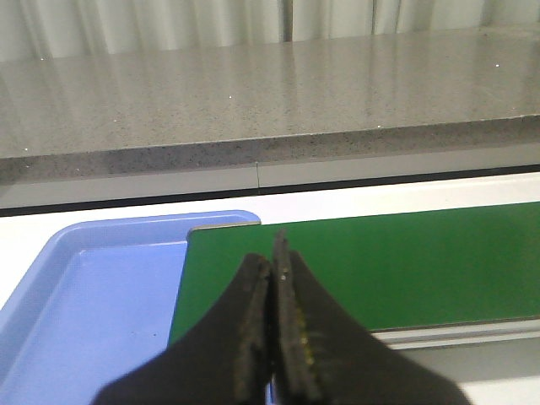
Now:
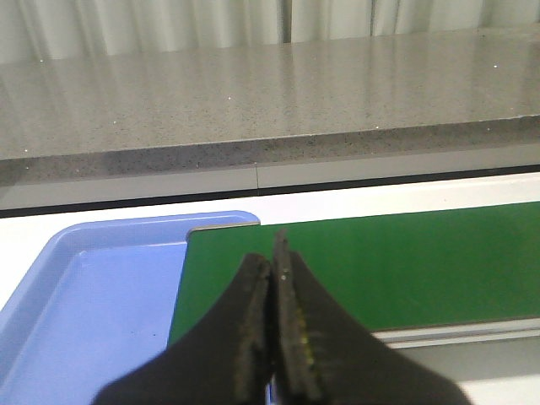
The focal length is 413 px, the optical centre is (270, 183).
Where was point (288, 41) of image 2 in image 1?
[289, 40]
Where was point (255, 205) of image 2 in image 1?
[256, 204]
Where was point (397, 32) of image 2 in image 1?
[399, 31]
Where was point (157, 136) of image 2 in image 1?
[157, 135]
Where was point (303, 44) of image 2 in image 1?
[304, 43]
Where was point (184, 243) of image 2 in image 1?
[184, 242]
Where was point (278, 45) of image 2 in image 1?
[279, 44]
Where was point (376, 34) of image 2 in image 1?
[377, 33]
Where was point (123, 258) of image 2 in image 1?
[123, 257]
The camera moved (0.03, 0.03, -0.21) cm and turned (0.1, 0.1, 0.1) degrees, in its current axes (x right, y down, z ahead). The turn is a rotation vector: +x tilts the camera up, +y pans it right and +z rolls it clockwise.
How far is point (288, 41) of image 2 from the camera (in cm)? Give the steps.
Same point in image 1: (289, 40)
Lens distortion: small
With the camera's turn undone = (289, 40) rotated by (-0.1, -0.1, -0.1) degrees = (288, 41)
Shift in x = 288 − 288 = 0 px, too small to triangulate
Depth by eye ≈ 114.5 cm
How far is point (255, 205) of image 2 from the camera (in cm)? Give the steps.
Same point in image 1: (256, 204)
Lens distortion: small
With the camera's turn undone = (256, 204) rotated by (-0.1, -0.1, -0.1) degrees = (255, 205)
Shift in x = 255 − 255 = 0 px, too small to triangulate
Depth by eye ≈ 60.3 cm
